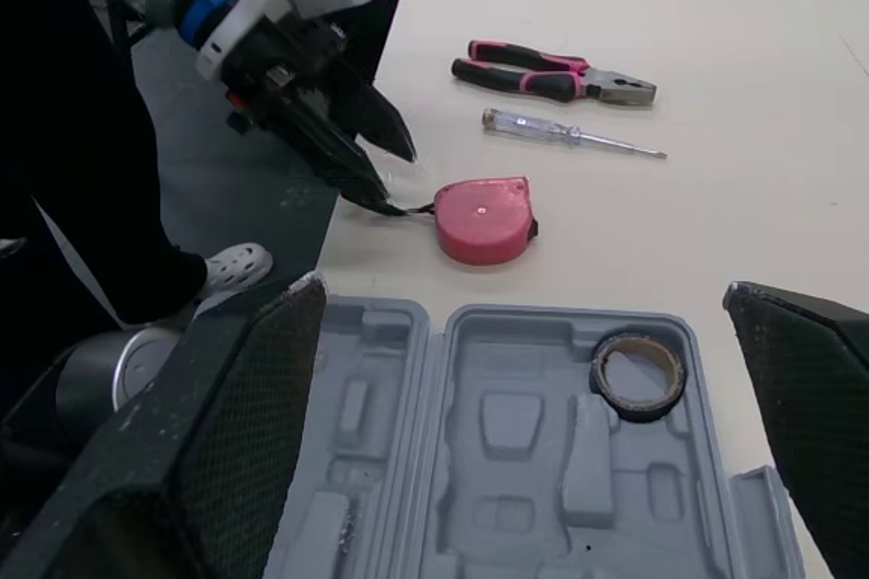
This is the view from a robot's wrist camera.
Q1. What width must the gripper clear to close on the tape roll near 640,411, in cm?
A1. I'd say 4 cm.

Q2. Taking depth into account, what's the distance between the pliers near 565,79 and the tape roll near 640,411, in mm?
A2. ~285 mm

